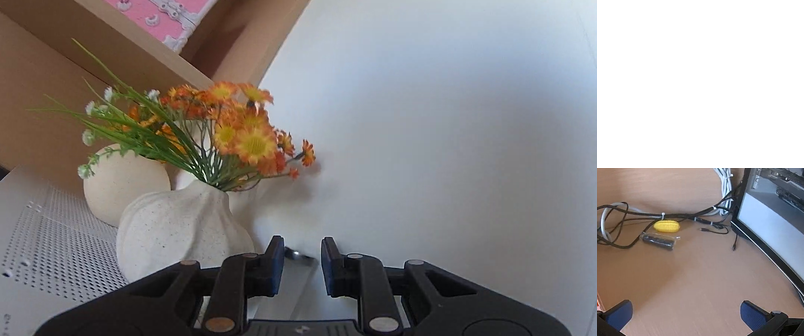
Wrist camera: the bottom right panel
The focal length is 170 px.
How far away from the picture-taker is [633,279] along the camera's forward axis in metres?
0.30

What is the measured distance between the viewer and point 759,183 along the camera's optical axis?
0.43 m

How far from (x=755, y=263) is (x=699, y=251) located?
0.14 metres

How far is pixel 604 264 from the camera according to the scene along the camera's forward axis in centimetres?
31.0

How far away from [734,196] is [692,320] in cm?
38.4

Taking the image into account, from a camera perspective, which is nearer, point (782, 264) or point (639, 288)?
point (639, 288)

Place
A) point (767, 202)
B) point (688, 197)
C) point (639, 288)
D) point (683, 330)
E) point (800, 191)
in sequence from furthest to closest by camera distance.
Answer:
point (688, 197) > point (767, 202) > point (800, 191) > point (639, 288) > point (683, 330)

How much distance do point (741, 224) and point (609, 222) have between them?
357mm

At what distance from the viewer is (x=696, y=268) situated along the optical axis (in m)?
0.35

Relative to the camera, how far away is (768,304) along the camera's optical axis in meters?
0.31

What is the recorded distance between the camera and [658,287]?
29.8 centimetres

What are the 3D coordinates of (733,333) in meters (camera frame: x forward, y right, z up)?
(0.253, 0.057, -0.133)

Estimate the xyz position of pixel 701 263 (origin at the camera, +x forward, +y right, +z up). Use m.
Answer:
(0.368, 0.003, -0.024)

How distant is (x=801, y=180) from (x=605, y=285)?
0.46 metres

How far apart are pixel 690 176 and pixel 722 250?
0.21 meters

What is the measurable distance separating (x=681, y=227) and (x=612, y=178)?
0.22 metres

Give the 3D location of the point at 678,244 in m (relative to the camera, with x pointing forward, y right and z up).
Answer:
(0.402, -0.052, 0.018)

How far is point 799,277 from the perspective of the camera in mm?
333

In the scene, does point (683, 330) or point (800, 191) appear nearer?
point (683, 330)

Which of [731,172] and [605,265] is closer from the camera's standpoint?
[605,265]

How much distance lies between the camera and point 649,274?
31.6cm

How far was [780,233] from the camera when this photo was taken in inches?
14.32

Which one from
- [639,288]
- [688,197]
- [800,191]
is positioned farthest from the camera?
[688,197]
